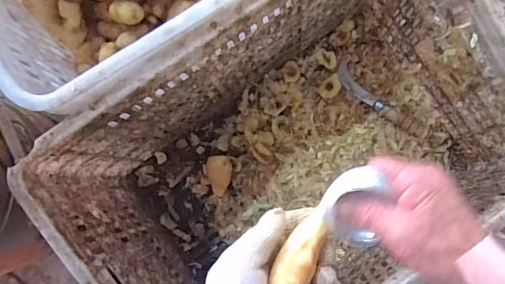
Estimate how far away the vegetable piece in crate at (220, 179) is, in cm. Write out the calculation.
Opposite edges: (218, 155), (218, 197)
Real size parallel to the image plane ≈ 6.8 cm
Apparent size = 197 - 155 = 42 px
Focal length ≈ 400 px
Distance from the camera = focal length × real size / apparent size = 400 × 6.8 / 42 = 64.8 cm
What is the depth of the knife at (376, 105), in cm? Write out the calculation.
Opposite edges: (337, 72), (426, 135)
Real size parallel to the image plane ≈ 17.6 cm
Apparent size = √((426 - 337)² + (135 - 72)²) = 109 px
Distance from the camera = focal length × real size / apparent size = 400 × 17.6 / 109 = 64.6 cm
